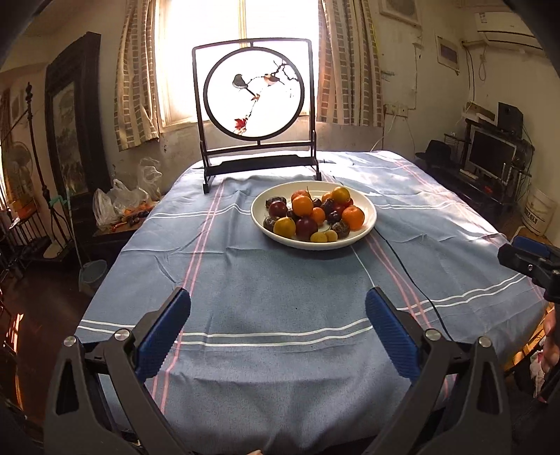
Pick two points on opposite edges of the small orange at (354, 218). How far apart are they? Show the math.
Real size ≈ 4.5 cm
Endpoints: (346, 208), (361, 226)
Size in pixels = sqrt((361 - 346)^2 + (226 - 208)^2) = 23 px
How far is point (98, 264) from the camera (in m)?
1.033
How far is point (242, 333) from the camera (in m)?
0.240
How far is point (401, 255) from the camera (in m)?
0.336
